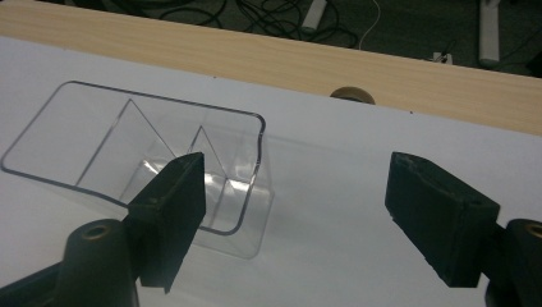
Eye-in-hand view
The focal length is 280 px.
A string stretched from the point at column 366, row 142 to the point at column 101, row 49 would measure 0.340 m.
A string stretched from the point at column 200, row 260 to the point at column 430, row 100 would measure 0.264 m.
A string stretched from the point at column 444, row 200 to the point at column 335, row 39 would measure 1.213 m.
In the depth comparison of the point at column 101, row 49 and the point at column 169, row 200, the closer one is the point at column 169, row 200.
